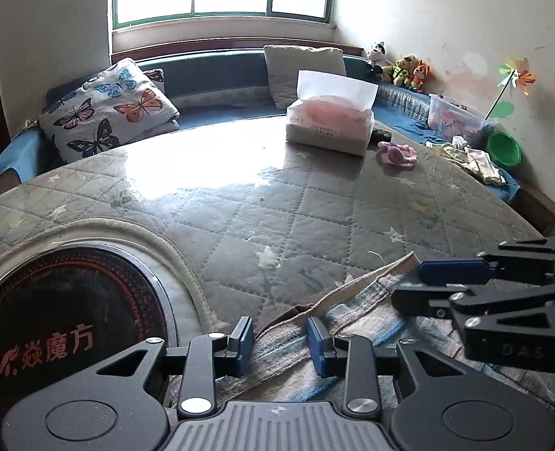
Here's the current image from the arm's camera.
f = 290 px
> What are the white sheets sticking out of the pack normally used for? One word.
Wiping
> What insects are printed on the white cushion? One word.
Butterflies
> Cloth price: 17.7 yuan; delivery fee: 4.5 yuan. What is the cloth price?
The cloth price is 17.7 yuan.
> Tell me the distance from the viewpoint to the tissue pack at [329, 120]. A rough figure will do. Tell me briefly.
Roughly 39 centimeters from the viewpoint.
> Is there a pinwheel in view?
Yes, at the right.
